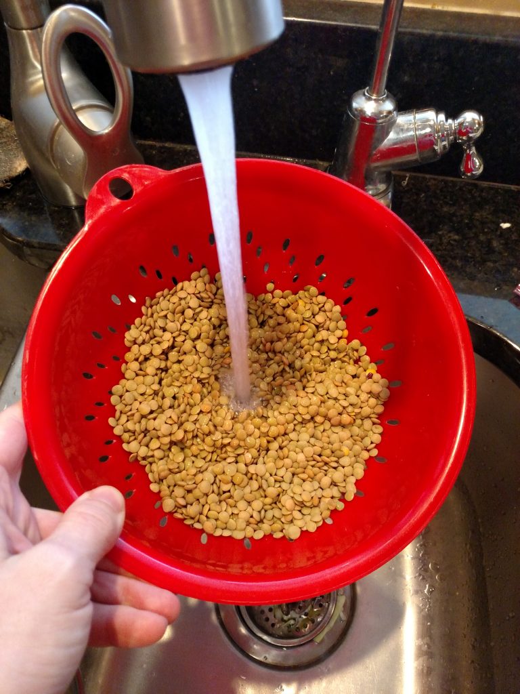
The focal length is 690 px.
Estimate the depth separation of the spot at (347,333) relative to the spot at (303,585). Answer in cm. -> Roughly 11.8 cm
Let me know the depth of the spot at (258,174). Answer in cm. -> Roughly 38.8 cm
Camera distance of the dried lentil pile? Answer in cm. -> Roughly 41.9 cm
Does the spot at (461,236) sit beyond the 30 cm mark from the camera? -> Yep
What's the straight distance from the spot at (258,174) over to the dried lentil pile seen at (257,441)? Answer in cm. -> Roughly 15.7 cm
